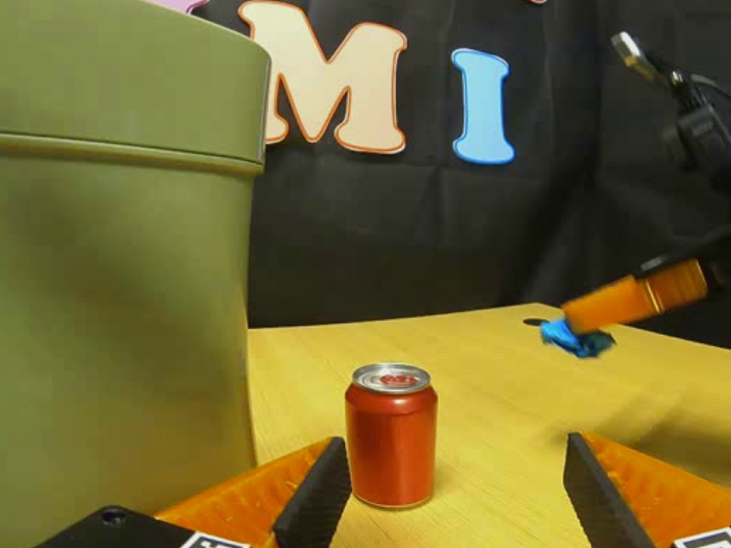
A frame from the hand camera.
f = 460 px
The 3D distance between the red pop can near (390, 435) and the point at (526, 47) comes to 1032 millimetres.
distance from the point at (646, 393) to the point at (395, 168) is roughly 581 millimetres
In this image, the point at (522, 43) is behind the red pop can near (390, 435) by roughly 658 millimetres.
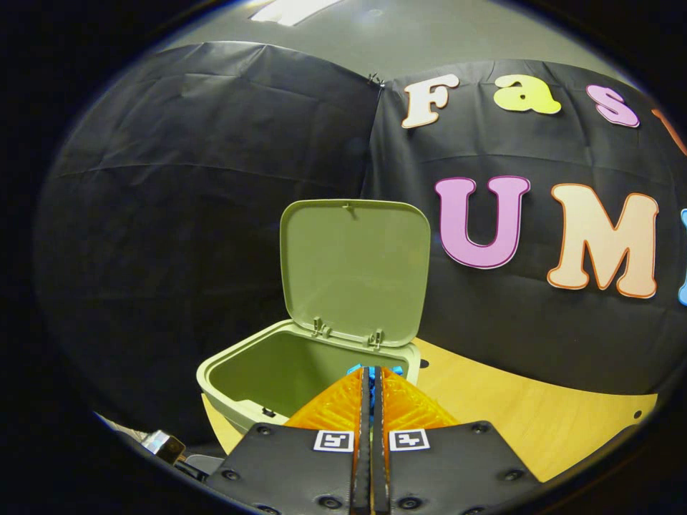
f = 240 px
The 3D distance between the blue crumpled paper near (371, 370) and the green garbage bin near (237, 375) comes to 175 millimetres.
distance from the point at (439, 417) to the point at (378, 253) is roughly 192 millimetres
